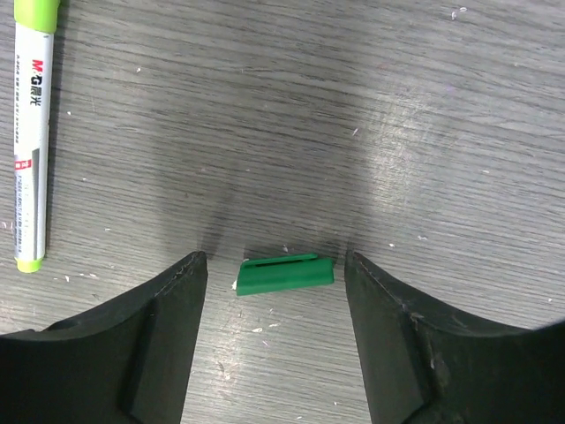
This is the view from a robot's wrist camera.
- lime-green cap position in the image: (36, 14)
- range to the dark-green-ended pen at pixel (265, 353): Not in the image
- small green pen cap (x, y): (284, 275)
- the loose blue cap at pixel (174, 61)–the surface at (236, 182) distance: No loose blue cap visible
